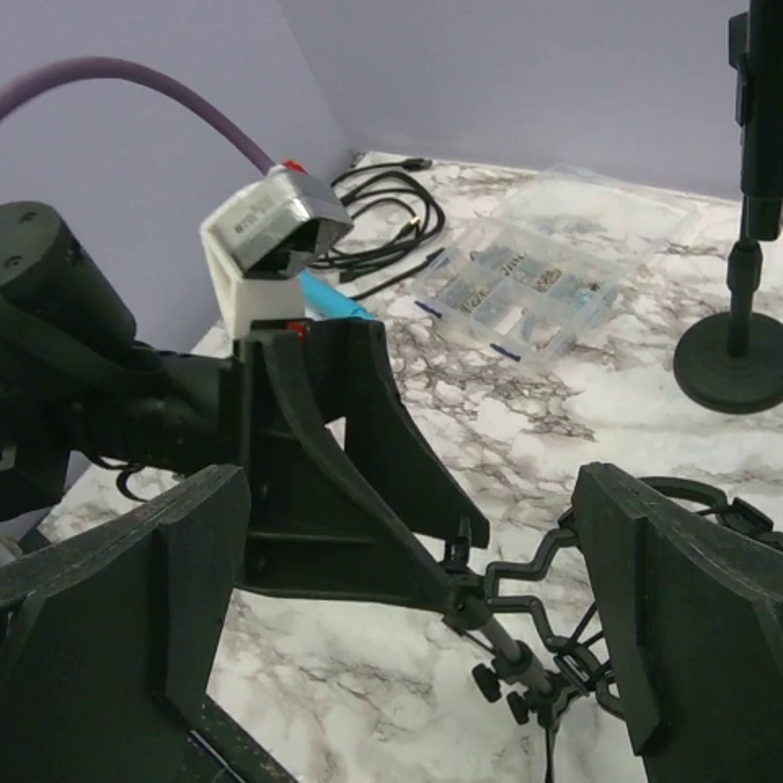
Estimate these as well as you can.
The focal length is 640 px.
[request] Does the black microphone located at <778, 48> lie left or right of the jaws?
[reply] right
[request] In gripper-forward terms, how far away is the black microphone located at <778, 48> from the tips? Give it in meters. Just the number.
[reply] 0.246
